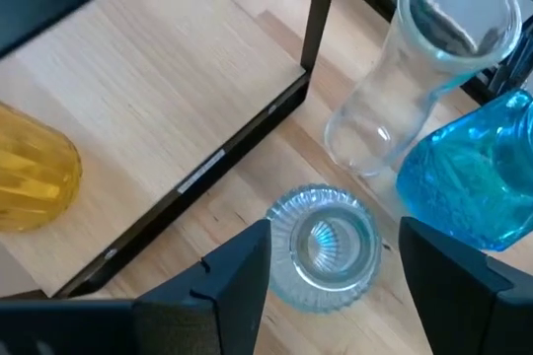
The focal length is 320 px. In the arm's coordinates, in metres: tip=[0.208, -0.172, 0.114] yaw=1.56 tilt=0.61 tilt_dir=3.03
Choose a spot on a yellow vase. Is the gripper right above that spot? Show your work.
Yellow vase: pixel (31, 154)
Where the gripper would land: (315, 243)
Gap right in the picture ≈ -0.133 m
Gap up in the picture ≈ 0.037 m
Picture right, in the arm's axes = (cos(yaw), sin(yaw)) = (cos(1.56), sin(1.56)) = (0.011, 1.000)
Picture up, in the arm's axes = (-sin(yaw), cos(yaw)) = (-1.000, 0.011)
Move = gap right × picture right + gap up × picture up = -0.133 × (0.011, 1.000) + 0.037 × (-1.000, 0.011) = (-0.038, -0.133) m
Goal = tip + move = (0.208, -0.172) + (-0.038, -0.133) = (0.170, -0.305) m
Distance to move = √((-0.038)² + (-0.133)²) = 0.138 m
Lined up (within 0.02 m)? 0.138 ≥ 0.02, so no
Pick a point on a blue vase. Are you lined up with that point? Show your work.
Blue vase: pixel (515, 162)
Where the gripper would land: (315, 243)
Gap right in the picture ≈ 0.082 m
Gap up in the picture ≈ 0.031 m
Picture right, in the arm's axes = (cos(yaw), sin(yaw)) = (cos(1.56), sin(1.56)) = (0.011, 1.000)
Picture up, in the arm's axes = (-sin(yaw), cos(yaw)) = (-1.000, 0.011)
Move = gap right × picture right + gap up × picture up = 0.082 × (0.011, 1.000) + 0.031 × (-1.000, 0.011) = (-0.030, 0.082) m
Goal = tip + move = (0.208, -0.172) + (-0.030, 0.082) = (0.178, -0.090) m
Distance to move = √((-0.030)² + 0.082²) = 0.087 m
Lined up (within 0.02 m)? 0.087 ≥ 0.02, so no
